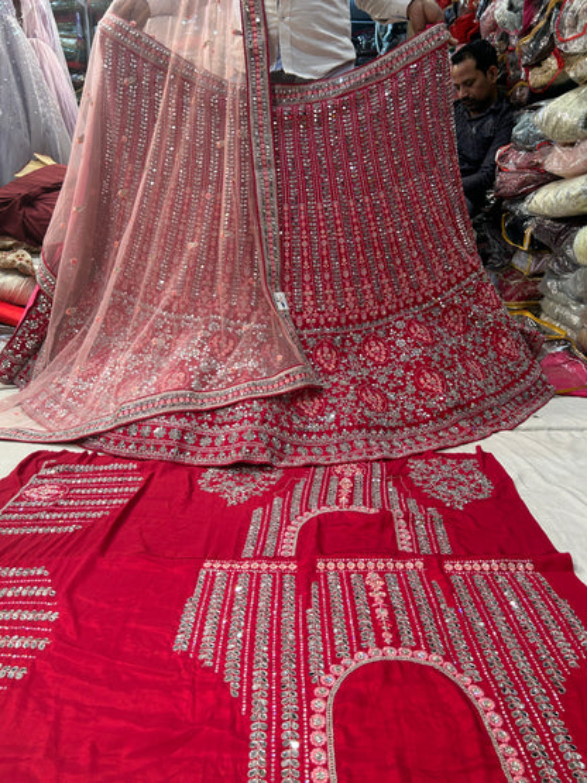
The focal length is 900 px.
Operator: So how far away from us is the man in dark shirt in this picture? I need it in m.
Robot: Looks like 4.13 m.
